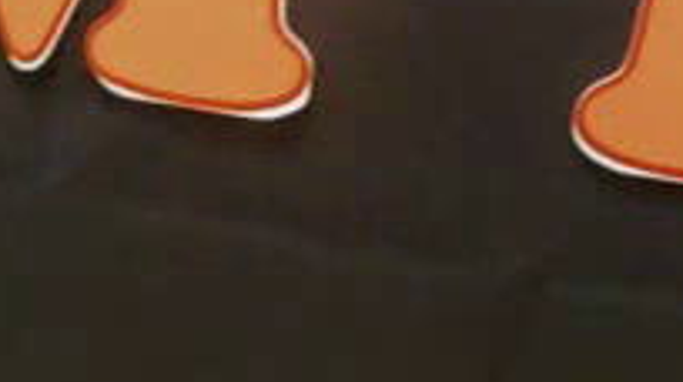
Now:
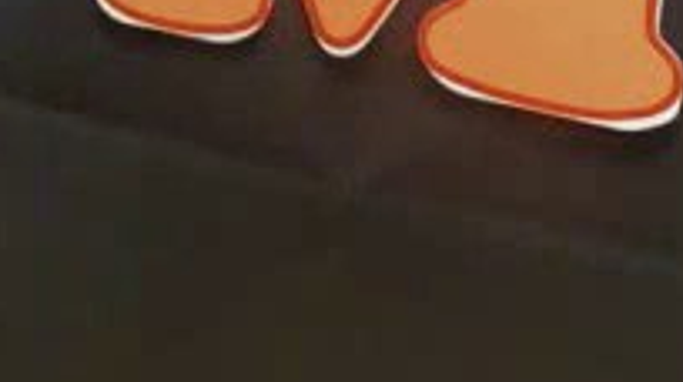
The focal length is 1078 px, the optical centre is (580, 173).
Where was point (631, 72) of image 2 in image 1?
[264, 64]
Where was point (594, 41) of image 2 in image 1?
[230, 38]
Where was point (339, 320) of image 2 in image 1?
[57, 317]
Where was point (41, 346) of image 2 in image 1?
out of view
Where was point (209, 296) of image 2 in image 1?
out of view
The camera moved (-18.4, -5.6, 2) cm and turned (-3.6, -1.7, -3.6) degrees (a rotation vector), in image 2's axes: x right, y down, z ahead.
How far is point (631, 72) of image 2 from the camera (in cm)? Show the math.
In image 1: (264, 64)
Lens distortion: too large to triangulate
Estimated depth ≈ 58.6 cm
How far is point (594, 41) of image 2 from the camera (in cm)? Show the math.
In image 1: (230, 38)
Lens distortion: too large to triangulate
Estimated depth ≈ 58.4 cm
